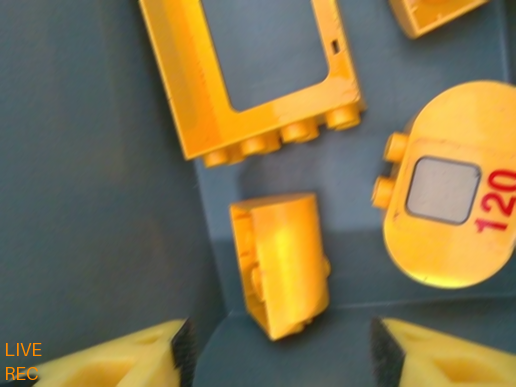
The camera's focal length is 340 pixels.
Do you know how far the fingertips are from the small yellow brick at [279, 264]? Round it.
0.03 m
